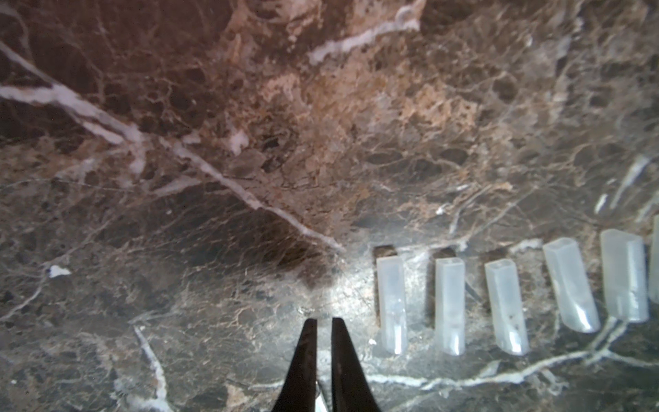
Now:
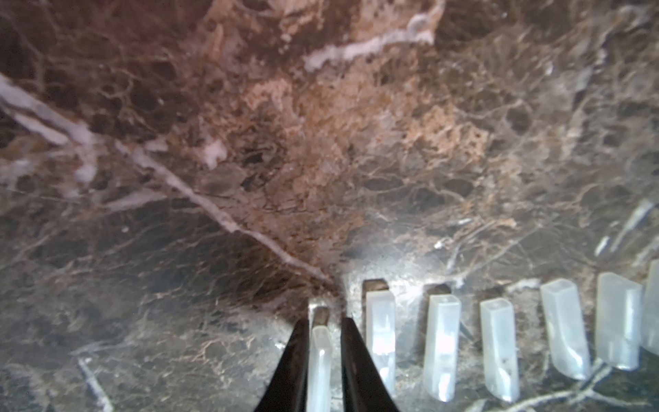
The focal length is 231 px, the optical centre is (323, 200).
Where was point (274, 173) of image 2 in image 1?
[288, 155]
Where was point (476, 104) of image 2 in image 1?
[463, 79]
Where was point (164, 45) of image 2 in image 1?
[195, 55]
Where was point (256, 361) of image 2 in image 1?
[283, 326]
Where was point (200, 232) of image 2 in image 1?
[230, 211]
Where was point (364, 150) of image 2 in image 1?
[365, 129]
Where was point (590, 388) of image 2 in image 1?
[606, 348]
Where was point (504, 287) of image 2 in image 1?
[506, 249]
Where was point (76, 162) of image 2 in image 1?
[129, 158]
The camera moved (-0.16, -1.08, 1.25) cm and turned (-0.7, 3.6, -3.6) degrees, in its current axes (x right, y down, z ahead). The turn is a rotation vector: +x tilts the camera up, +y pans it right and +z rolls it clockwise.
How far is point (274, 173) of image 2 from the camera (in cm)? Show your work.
Same point in image 1: (288, 155)
Lens distortion: small
With the camera's turn undone = (288, 155) rotated by (0.7, -3.6, 3.6) degrees = (276, 149)
Shift in y = 149 − 173 = -24 px
Pixels from centre = 149 − 200 = -51 px
Depth = (focal length × move down − pixels from centre × move ahead) / shift = (231 × (-1.08) − (-51) × 1.25) / (-24) = (-249.48 − (-63.75)) / (-24) = -185.73 / (-24) = 7.7 cm
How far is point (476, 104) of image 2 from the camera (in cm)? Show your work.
Same point in image 1: (463, 79)
Lens distortion: small, but non-square pixels can throw off triangulation
Depth by eye ≈ 8.1 cm
